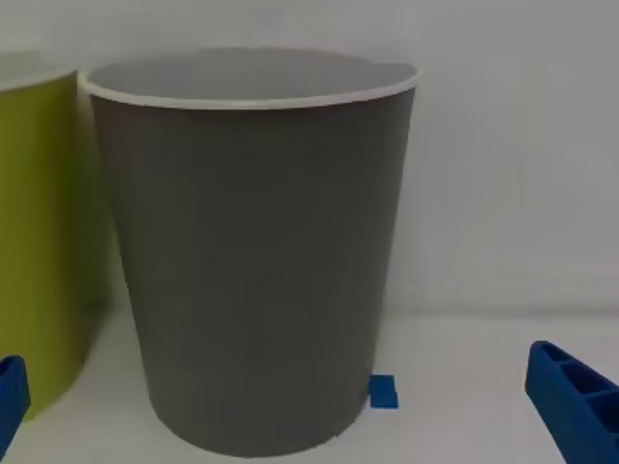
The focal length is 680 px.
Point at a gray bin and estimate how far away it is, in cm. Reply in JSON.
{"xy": [256, 232], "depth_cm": 35.2}
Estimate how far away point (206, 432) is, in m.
0.415
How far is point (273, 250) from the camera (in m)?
0.359
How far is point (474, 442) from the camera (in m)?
0.423
